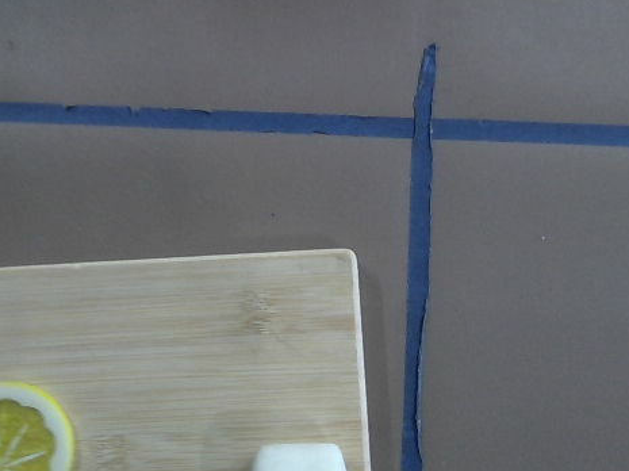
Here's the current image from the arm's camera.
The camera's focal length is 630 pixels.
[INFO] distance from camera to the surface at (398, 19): 25.5 cm.
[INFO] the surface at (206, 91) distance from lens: 25.0 cm.
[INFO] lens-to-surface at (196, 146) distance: 24.6 cm.
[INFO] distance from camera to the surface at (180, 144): 24.6 cm.
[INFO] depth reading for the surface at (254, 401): 21.4 cm.
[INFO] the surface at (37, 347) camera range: 21.6 cm.
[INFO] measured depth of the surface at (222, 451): 21.0 cm.
